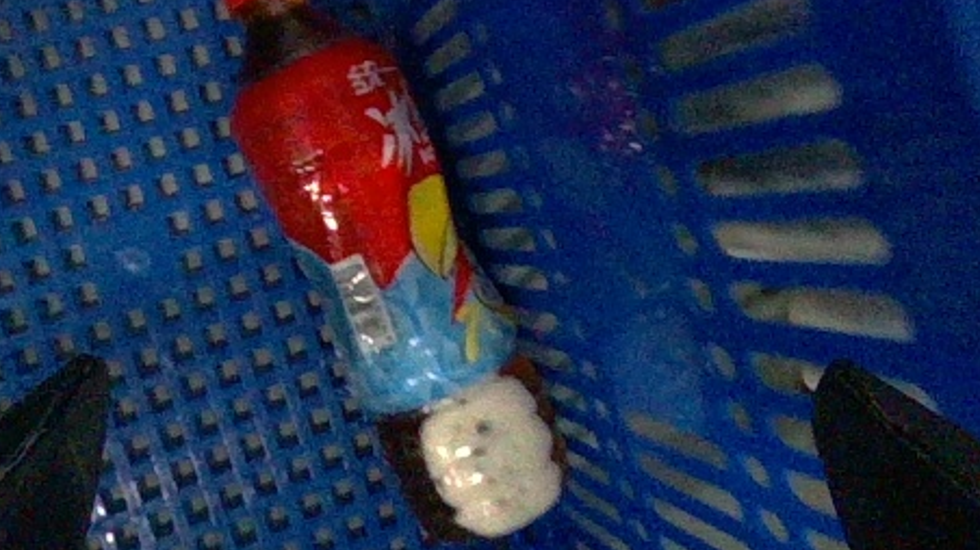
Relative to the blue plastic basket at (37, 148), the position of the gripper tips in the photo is lower.
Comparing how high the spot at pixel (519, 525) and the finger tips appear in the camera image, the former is lower.
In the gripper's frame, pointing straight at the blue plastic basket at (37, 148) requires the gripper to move down.
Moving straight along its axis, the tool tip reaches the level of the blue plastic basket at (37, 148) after 0.22 m.
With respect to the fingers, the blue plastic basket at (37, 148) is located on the left.
